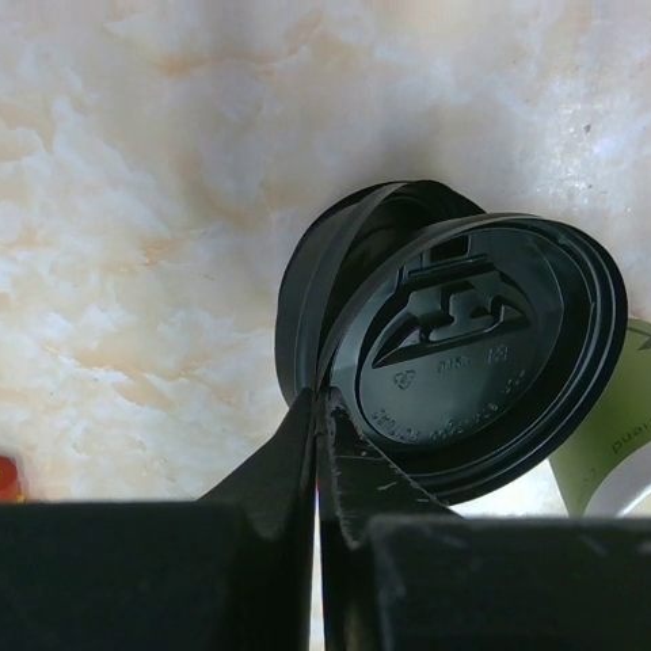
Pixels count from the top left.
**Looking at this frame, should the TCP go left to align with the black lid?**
no

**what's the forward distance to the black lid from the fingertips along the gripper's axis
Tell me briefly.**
The black lid is 1 inch ahead.

